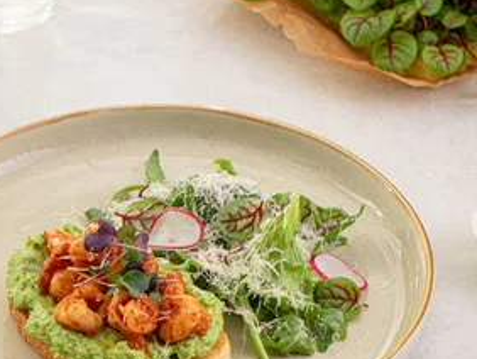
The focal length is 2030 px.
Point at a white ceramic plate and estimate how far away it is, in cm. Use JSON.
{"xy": [83, 178], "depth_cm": 107.9}
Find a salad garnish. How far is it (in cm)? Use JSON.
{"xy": [237, 253], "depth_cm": 99.3}
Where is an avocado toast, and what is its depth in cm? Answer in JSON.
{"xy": [115, 315], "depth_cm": 92.4}
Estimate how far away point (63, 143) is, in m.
1.094
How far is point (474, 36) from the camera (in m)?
1.179
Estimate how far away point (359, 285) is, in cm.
100.6
